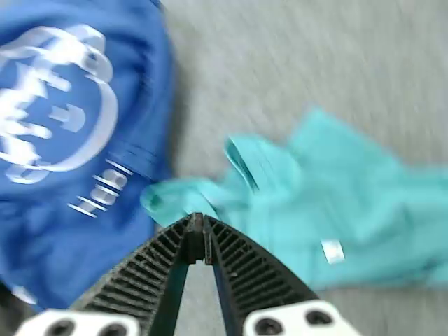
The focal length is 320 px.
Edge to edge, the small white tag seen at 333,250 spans 0.016m.
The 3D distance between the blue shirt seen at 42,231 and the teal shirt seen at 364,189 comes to 0.273m.
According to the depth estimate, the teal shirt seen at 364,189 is 0.279m from the camera.
